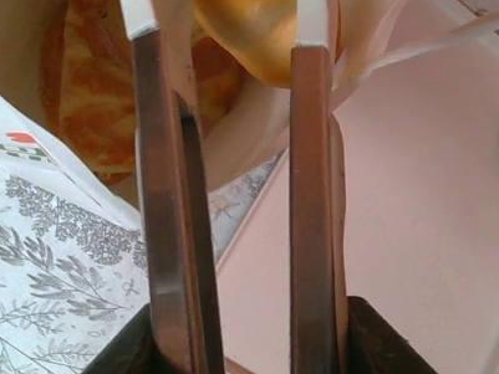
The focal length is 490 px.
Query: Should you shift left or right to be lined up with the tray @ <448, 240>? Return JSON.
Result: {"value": "right"}
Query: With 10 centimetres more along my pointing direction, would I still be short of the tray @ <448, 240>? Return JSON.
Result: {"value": true}
